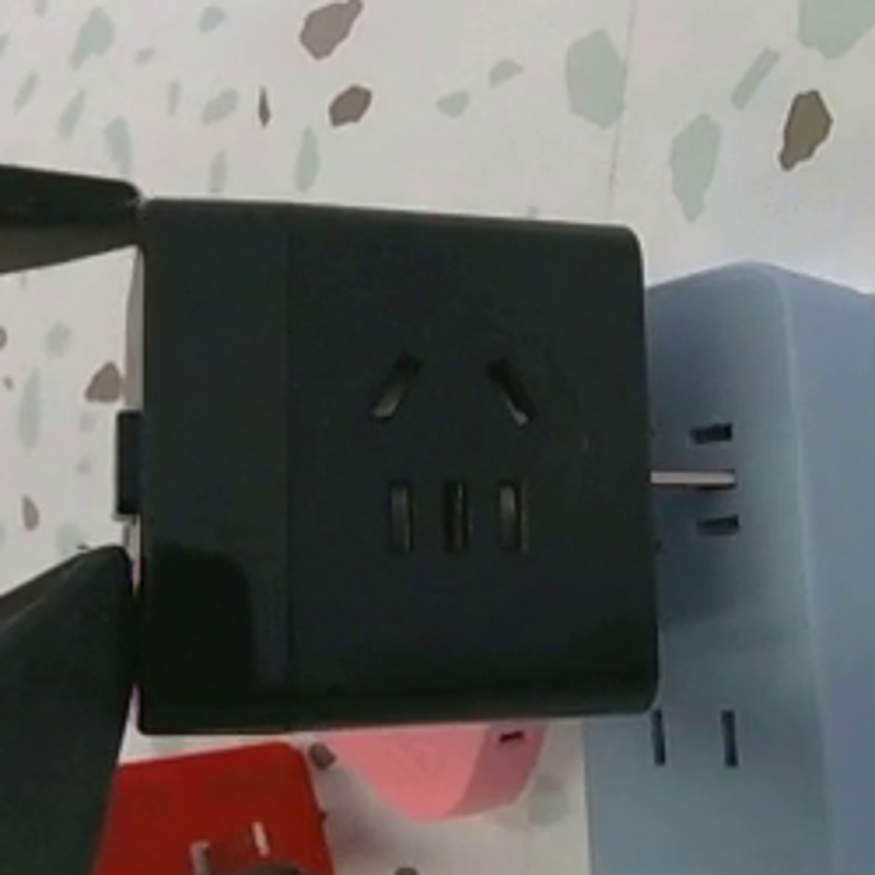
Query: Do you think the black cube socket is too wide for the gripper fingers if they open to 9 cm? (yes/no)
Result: No.
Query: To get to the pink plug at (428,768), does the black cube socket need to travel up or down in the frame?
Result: Down.
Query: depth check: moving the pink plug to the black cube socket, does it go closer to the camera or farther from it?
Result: Closer.
